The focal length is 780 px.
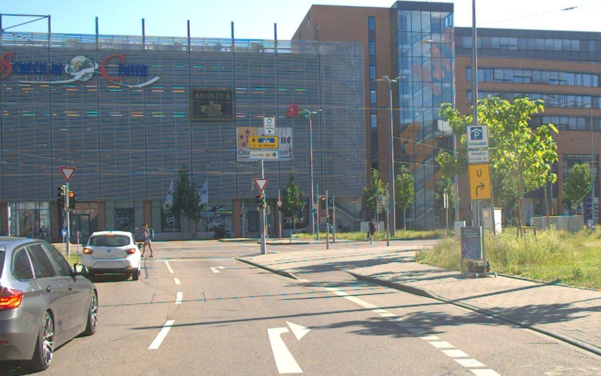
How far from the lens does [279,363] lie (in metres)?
8.87

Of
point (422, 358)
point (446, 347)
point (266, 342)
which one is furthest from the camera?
point (266, 342)

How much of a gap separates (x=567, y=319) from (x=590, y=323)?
0.61m

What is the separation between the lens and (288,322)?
41.1 feet

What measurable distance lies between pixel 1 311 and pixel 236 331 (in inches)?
184

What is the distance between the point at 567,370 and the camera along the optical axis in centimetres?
789

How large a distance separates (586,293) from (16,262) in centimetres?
1105

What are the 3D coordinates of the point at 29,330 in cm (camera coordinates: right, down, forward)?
(-267, 135, 790)

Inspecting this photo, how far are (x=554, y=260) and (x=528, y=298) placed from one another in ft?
28.4

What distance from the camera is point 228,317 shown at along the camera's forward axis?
13.4m

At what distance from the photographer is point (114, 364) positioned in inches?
348

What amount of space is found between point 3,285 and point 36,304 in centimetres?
67

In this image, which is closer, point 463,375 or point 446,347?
point 463,375

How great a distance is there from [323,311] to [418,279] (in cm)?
700

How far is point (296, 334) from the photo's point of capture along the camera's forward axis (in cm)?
1108

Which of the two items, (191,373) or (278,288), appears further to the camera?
(278,288)

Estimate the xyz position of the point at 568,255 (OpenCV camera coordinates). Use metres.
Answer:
(8.40, 2.01, 23.85)

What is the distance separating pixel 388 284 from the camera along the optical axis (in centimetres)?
2094

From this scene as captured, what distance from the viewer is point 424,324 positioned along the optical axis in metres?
12.0

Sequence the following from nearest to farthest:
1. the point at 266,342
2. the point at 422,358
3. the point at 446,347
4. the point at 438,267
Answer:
the point at 422,358 < the point at 446,347 < the point at 266,342 < the point at 438,267

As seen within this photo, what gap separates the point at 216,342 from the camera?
10.4 m

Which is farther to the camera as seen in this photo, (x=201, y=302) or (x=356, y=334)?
(x=201, y=302)

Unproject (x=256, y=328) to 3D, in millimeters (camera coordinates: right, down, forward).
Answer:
(-661, 2032, 11829)
